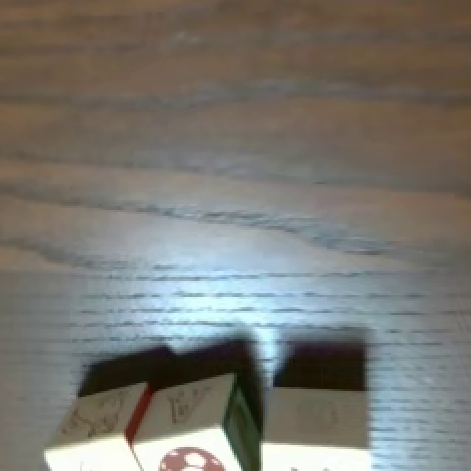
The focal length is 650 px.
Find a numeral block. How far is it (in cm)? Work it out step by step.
Position in the image: (315, 461)
Opposite edges: (261, 458), (369, 458)
Size in the image = 369 - 261 = 108 px
True size ~ 3.0 cm
Distance from the camera = focal length * true size / size in the image = 650 * 3.0 / 108 = 18.1 cm
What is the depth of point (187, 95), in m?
0.186
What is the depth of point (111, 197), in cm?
20.2
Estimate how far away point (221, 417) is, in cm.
19.3
